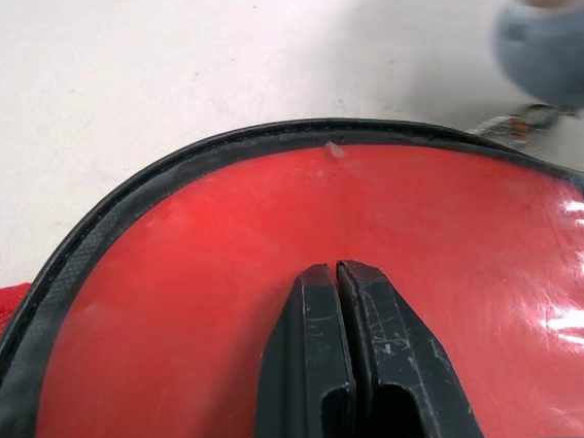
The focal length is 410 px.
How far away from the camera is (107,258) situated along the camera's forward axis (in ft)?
0.35

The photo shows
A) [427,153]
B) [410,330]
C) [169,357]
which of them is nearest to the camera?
[410,330]

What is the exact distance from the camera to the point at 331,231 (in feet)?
0.38

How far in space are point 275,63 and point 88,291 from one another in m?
0.13

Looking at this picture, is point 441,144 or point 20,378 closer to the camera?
point 20,378

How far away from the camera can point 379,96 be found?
17.1 cm

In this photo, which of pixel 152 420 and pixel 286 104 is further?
pixel 286 104

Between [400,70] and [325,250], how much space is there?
11.0 cm

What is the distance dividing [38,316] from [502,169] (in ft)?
0.45

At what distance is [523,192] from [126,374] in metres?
0.12

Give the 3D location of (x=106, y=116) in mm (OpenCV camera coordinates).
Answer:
(-76, -42, 165)

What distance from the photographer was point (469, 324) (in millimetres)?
102

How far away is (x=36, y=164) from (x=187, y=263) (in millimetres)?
83

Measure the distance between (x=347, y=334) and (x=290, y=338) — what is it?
0.036 feet

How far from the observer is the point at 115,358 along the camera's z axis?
9.4cm

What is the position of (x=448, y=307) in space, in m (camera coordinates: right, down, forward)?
(0.041, 0.023, 0.104)

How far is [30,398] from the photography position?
8.8 centimetres

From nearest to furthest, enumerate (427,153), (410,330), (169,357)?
(410,330) < (169,357) < (427,153)

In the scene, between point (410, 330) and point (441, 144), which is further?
point (441, 144)

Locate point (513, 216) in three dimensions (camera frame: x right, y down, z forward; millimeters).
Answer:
(66, -1, 120)

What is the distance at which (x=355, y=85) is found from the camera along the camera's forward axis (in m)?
0.18

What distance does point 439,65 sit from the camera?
0.604 ft

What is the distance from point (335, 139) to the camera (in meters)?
0.14
